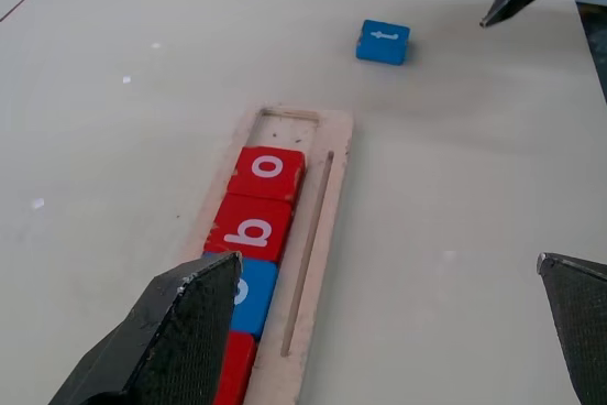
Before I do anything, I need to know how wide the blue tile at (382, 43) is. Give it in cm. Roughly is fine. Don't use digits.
Three centimetres
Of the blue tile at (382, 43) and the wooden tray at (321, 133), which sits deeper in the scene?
The blue tile
